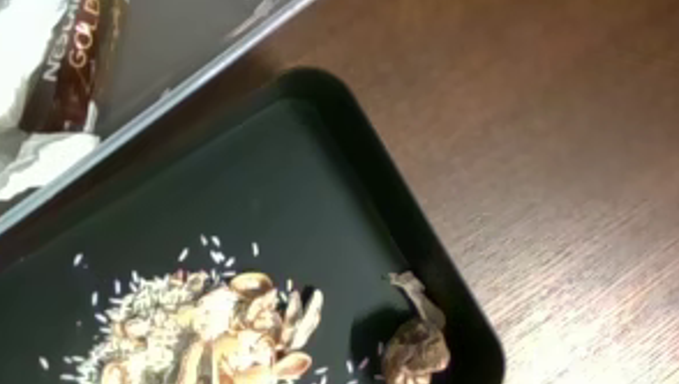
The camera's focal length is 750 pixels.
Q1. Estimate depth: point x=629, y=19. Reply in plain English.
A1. Point x=629, y=19 lies at roughly 0.441 metres from the camera.

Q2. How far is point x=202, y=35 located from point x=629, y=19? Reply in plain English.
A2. Point x=202, y=35 and point x=629, y=19 are 0.240 metres apart.

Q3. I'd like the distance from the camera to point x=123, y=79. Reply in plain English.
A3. In camera coordinates, point x=123, y=79 has a depth of 0.368 metres.

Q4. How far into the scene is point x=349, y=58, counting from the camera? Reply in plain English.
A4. The distance between the lens and point x=349, y=58 is 0.401 metres.

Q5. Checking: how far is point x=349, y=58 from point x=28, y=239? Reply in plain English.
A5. Between point x=349, y=58 and point x=28, y=239, the distance is 0.190 metres.

